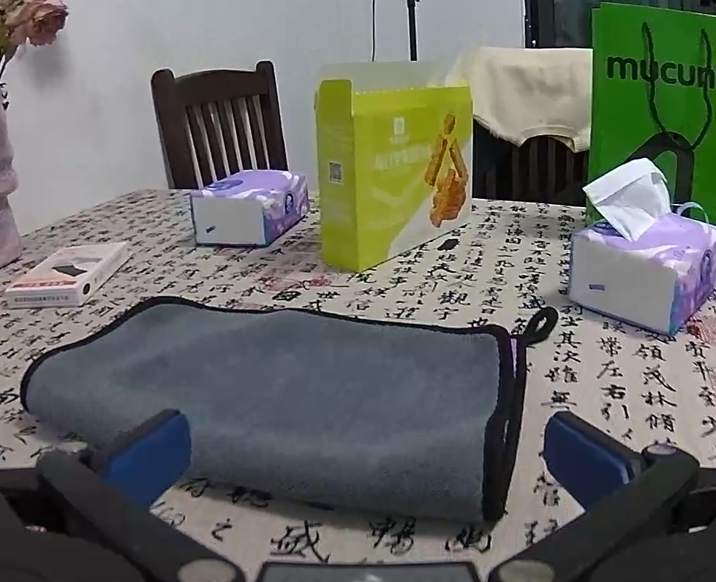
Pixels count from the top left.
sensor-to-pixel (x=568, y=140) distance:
129.9cm.
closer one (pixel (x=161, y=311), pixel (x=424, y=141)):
Pixel (x=161, y=311).
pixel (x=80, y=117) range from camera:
84.4cm.
